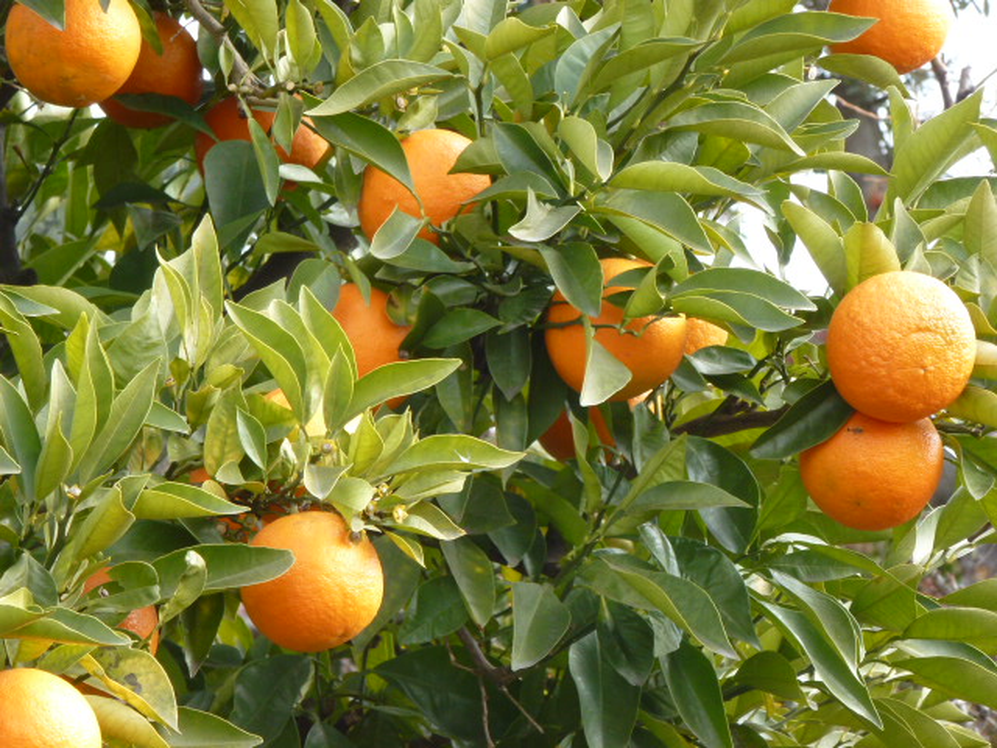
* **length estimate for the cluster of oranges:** 13.3 cm
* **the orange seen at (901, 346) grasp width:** 7.6 cm
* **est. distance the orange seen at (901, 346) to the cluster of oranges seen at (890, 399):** 3.1 cm
